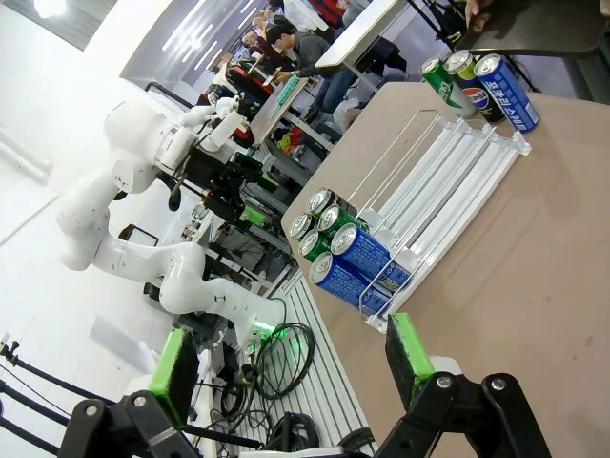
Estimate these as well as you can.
Give me the depth of the surface at x=492, y=278. [cm] 41.0 centimeters
What's the distance to the surface at x=382, y=291 from the camera position (cm)? 51.6 centimeters
The surface at x=512, y=348 is how far from the camera (cm)? 33.6 centimeters
How far off is the surface at x=477, y=290 from whoever took this picture (cm)? 42.1 centimeters
Depth of the surface at x=56, y=12 from the viewer (cm)? 263.0 centimeters
Guess how far the surface at x=273, y=282 is from the lens. [cm] 311.6 centimeters
How far is the surface at x=219, y=364 from me, looking through this camera (cm)? 117.7 centimeters
